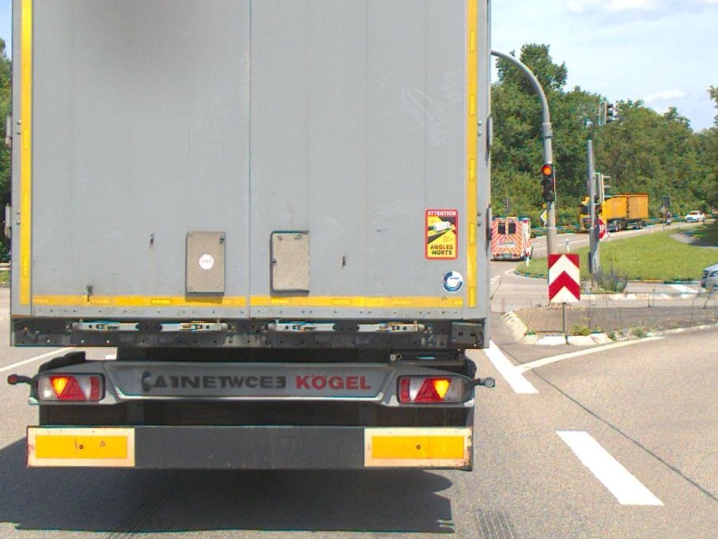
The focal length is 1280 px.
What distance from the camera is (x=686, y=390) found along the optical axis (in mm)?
13779

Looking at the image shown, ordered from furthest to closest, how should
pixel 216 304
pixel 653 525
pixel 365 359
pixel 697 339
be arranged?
pixel 697 339 → pixel 365 359 → pixel 653 525 → pixel 216 304

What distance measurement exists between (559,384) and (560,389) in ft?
1.45

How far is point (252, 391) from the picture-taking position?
6.86 metres

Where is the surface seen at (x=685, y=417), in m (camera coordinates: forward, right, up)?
(11.61, 2.97, -1.28)

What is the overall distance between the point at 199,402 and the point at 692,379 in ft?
29.3

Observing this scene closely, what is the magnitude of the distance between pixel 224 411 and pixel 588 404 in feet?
19.2

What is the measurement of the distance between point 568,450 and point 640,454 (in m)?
0.53

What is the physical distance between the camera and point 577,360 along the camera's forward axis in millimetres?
17557

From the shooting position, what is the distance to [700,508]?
763 centimetres

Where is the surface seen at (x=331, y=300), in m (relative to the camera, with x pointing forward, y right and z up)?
(6.68, -0.14, -0.15)

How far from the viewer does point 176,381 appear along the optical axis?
22.5 feet

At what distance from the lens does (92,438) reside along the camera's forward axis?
6.80 m

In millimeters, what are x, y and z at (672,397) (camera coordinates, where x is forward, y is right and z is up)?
(13063, 3210, -1251)

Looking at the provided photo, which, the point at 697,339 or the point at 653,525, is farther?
the point at 697,339

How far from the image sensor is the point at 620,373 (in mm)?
15821

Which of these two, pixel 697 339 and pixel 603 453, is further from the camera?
pixel 697 339

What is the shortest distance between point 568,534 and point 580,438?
3.54 meters

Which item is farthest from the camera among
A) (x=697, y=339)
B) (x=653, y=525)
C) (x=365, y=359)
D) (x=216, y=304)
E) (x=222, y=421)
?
(x=697, y=339)

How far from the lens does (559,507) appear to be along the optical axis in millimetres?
7559

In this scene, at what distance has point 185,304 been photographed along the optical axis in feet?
21.9

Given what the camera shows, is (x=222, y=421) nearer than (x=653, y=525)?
No

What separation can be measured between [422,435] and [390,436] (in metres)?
0.34
